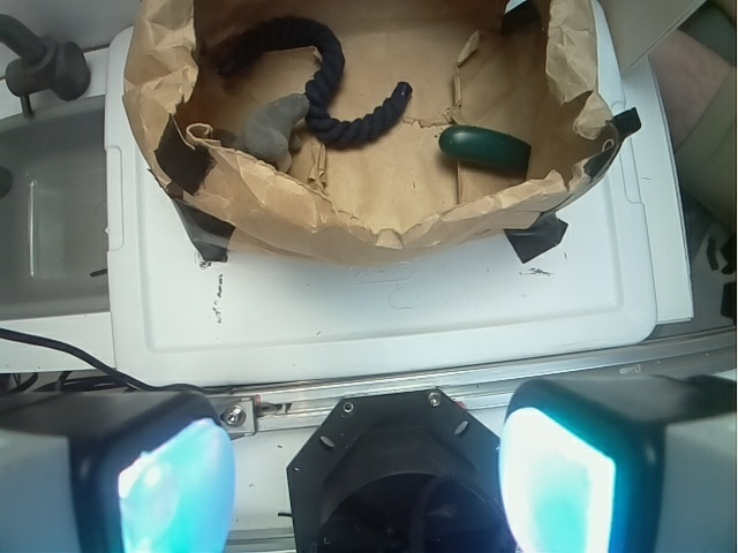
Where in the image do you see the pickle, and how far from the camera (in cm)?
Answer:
[484, 149], 26 centimeters
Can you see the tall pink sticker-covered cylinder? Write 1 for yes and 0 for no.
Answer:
0
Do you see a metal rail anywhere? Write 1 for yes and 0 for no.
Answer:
1
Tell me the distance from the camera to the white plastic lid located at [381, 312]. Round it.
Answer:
28 centimeters
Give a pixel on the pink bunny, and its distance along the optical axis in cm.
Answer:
Not in view
